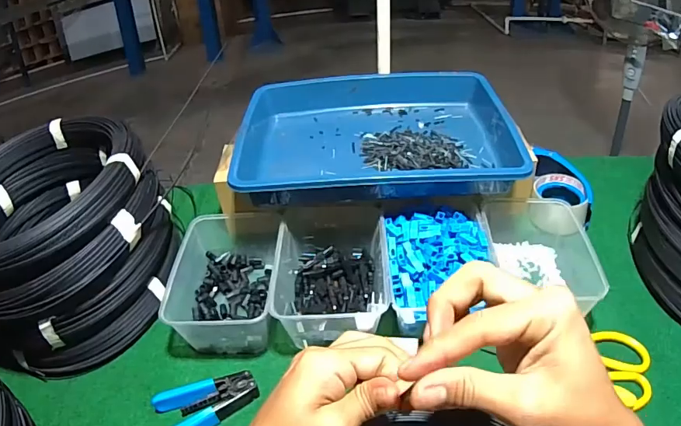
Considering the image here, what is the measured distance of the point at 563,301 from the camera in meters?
0.213

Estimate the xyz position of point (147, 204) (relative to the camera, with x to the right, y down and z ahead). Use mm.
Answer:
(-225, -13, 528)

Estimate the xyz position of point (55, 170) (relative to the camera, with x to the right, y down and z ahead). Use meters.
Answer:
(-0.404, -0.067, 0.591)

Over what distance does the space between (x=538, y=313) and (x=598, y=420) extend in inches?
2.48

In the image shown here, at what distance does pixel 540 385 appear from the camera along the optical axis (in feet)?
0.655

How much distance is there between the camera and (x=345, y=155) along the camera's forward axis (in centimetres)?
61.7

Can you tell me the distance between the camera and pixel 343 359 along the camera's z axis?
0.864 feet

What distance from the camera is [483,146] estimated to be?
2.041ft

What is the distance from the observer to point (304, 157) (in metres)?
0.619

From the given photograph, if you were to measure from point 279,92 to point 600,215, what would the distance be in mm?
522

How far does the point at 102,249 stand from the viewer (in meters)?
0.465

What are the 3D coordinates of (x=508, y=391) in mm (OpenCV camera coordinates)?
(78, 83, 202)

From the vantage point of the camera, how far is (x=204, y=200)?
0.731m

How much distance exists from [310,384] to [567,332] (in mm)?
139

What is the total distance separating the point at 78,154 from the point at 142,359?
307 mm

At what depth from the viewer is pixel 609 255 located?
1.898 ft

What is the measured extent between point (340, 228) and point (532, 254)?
246mm
